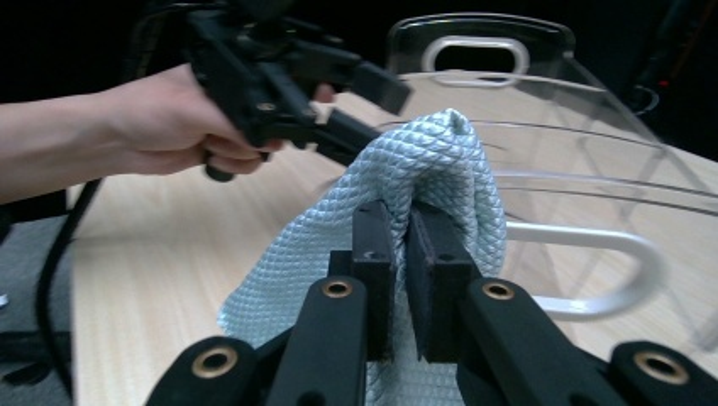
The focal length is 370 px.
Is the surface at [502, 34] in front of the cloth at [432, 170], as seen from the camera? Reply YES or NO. NO.
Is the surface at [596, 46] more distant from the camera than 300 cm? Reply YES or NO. NO.
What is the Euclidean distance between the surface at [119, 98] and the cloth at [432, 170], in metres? The distance is about 0.207 m.
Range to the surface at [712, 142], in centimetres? Depth: 137.3 cm.
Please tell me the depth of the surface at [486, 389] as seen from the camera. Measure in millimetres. I'd estimate 62 mm.
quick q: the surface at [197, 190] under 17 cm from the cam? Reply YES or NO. NO.
